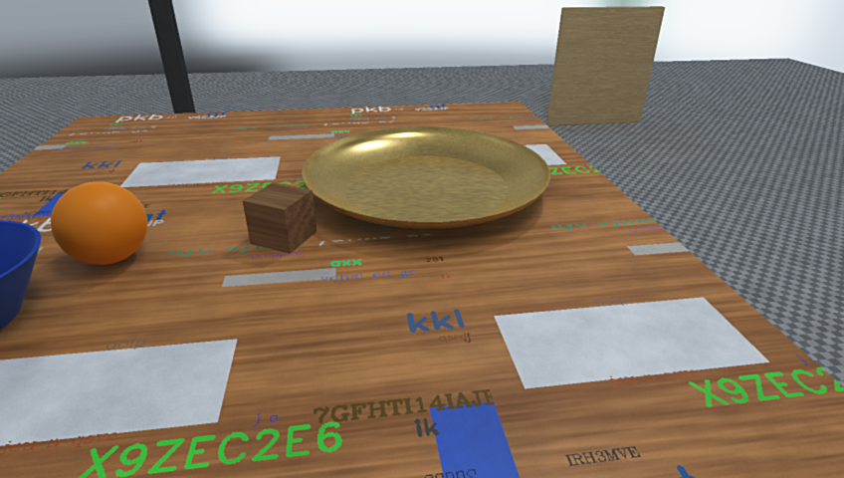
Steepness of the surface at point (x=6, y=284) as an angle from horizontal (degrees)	62
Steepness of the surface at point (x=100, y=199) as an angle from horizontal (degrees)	34
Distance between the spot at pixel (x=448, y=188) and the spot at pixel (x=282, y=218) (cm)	20.1
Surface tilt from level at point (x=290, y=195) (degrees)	0
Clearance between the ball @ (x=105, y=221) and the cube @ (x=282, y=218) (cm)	8.1
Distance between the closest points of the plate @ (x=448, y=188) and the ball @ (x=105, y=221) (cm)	14.5
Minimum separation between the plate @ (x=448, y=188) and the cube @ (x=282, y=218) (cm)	1.1
